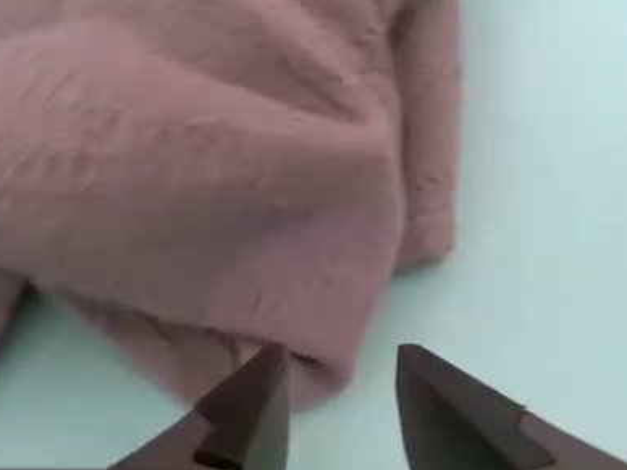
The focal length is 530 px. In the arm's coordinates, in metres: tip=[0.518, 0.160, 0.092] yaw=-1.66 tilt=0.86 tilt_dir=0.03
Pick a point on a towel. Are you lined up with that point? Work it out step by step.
Towel: at (160, 151)
Going straight down, the gripper lands at: (352, 440)
Gap right in the image ≈ -0.042 m
Gap up in the image ≈ 0.053 m
Image right, in the arm's axes = (cos(yaw), sin(yaw)) = (cos(-1.66), sin(-1.66)) = (-0.089, -0.996)
Image up, in the arm's axes = (-sin(yaw), cos(yaw)) = (0.996, -0.089)
Move = gap right × image right + gap up × image up = -0.042 × (-0.089, -0.996) + 0.053 × (0.996, -0.089) = (0.057, 0.037) m
Goal = tip + move = (0.518, 0.160) + (0.057, 0.037) = (0.575, 0.197) m
Length of the move = √(0.057² + 0.037²) = 0.068 m
Lined up (within 0.02 m)? 0.068 ≥ 0.02, so no
